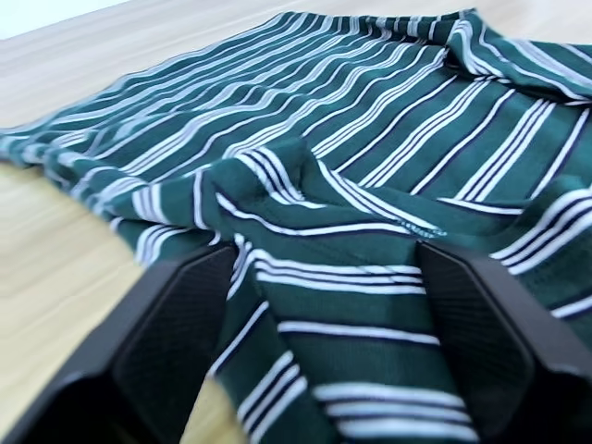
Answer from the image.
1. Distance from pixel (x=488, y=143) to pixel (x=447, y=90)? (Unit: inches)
about 2.8 in
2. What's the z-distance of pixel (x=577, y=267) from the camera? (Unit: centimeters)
about 8.9 cm
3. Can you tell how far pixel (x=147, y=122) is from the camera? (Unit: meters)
about 0.193 m
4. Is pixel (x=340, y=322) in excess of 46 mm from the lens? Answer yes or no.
yes
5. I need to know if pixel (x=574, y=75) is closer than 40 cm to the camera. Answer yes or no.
yes
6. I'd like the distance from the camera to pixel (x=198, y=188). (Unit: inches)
about 4.7 in
